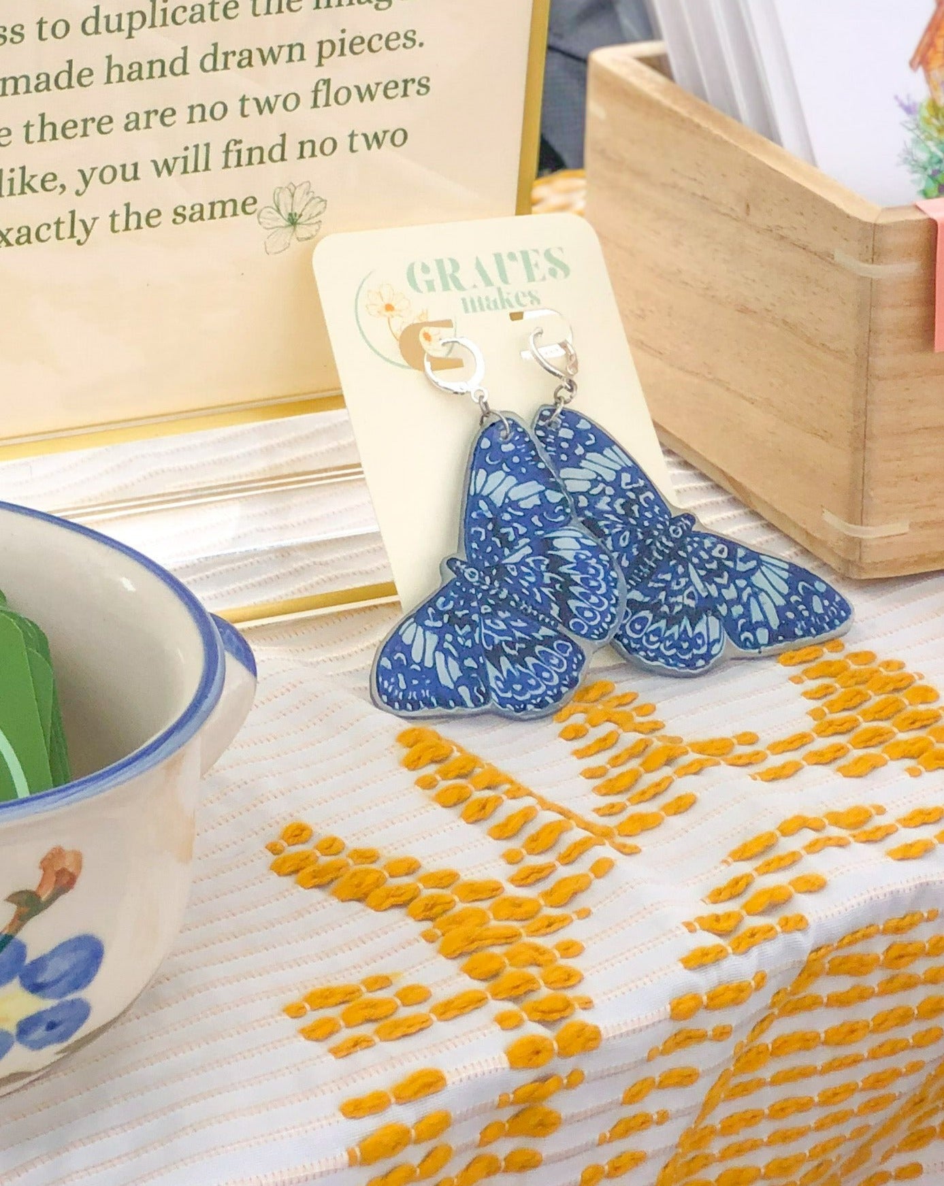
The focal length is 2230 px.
Where along the depth axis is the cream display card at [492, 314], counting from the camera? Measure in mm. Digits only.

469

What distance separates the blue butterfly earring at [503, 587] from the camera? Measure in mm. Digits only.

443

Length of the straight line joining the pair of butterfly earrings at [581, 574] and the cream display card at [492, 314]? Measure in mm. Digits only.

62

Please tell me the depth of the pair of butterfly earrings at [581, 574] as seen from the camera. Measure in mm. Digits only.

446

